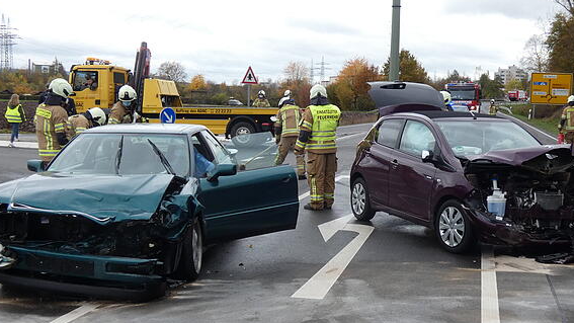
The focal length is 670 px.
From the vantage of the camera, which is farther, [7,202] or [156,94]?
[156,94]

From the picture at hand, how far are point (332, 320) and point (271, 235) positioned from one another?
3.86m

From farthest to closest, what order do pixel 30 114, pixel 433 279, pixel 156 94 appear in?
pixel 30 114
pixel 156 94
pixel 433 279

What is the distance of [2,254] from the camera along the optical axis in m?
5.63

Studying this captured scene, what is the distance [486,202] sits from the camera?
7.38m

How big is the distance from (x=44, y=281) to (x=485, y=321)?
3.61 m

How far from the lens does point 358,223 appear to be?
992 cm

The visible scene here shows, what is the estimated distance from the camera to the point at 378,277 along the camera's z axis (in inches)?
261

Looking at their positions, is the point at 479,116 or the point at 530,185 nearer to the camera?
the point at 530,185

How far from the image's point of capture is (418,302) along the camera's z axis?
18.6 feet

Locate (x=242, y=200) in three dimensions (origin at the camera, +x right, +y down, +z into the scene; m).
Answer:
(-0.48, 0.42, 7.20)

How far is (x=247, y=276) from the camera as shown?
675 cm

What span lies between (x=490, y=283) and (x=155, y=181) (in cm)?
331

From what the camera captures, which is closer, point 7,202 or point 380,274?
point 7,202

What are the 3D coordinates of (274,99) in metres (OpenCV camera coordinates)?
(-0.93, -4.77, 52.06)

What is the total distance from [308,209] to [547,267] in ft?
15.8

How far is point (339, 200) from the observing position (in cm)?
1217

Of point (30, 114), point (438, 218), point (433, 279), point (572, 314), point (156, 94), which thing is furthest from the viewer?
point (30, 114)

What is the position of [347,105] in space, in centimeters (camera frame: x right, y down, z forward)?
(624, -571, 6882)

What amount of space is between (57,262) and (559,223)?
207 inches

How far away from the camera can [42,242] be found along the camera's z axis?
5.74m

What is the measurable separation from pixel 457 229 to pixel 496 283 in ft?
4.37

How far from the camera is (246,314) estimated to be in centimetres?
535
